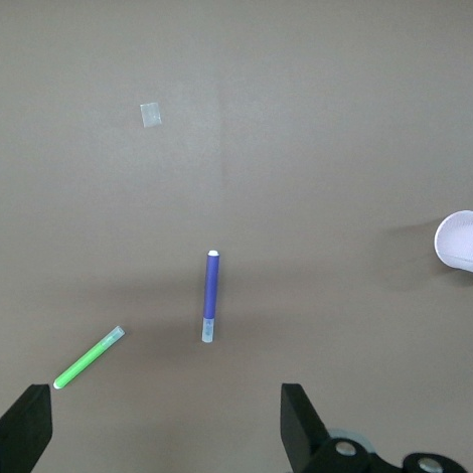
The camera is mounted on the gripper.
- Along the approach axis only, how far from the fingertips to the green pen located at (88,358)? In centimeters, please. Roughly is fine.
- 39 centimeters.
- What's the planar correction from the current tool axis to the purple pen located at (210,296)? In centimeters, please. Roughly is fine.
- The gripper should go 4 centimeters right and 4 centimeters down.
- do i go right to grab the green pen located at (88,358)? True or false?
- false
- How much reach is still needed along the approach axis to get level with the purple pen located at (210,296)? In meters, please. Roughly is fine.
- Close to 0.38 meters.
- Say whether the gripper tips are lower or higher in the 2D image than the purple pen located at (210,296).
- In the 2D image, the gripper tips appear lower than the purple pen located at (210,296).
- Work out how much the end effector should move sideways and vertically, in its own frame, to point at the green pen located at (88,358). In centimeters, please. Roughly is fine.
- Aligning the claw with the green pen located at (88,358) in the gripper's frame takes 14 centimeters left and 13 centimeters down.
